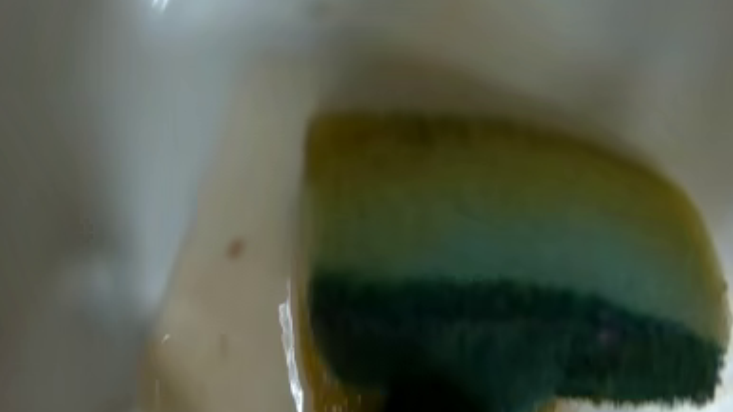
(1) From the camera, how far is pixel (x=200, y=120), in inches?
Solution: ~3.2 inches
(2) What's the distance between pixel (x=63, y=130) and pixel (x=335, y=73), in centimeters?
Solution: ~3.4 centimeters
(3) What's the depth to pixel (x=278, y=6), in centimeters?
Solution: ~7.6 centimeters
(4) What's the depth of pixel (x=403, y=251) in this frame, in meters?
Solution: ~0.084 meters
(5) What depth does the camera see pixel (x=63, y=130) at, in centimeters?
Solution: ~8.0 centimeters
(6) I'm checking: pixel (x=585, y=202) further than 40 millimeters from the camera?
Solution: yes
